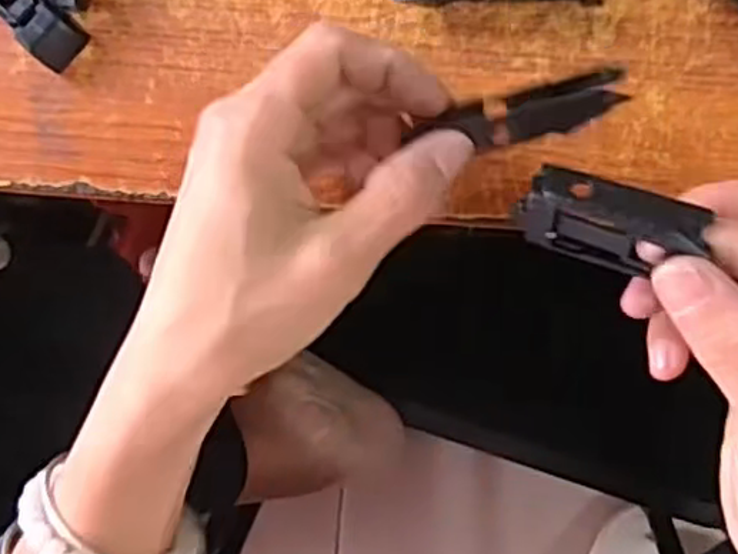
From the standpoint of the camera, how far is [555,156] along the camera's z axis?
0.970 feet

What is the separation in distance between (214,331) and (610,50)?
161mm

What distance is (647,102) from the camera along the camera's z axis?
0.29 metres

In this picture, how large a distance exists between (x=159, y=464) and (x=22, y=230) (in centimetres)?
48.4

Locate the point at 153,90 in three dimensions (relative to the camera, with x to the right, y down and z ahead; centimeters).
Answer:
(-7.9, -6.8, 31.3)

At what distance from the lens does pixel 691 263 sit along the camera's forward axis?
222 millimetres

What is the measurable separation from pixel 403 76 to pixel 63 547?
172mm

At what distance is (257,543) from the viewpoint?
0.93 metres

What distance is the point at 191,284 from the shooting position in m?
0.24

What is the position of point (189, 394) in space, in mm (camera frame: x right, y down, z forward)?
(-50, 32, 248)

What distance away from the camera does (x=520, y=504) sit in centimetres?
90.3

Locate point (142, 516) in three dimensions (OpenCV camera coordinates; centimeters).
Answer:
(-6.8, 7.0, 26.9)

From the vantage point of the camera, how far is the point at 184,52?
310 millimetres

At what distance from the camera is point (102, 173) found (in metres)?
0.32

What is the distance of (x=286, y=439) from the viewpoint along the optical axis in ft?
1.67
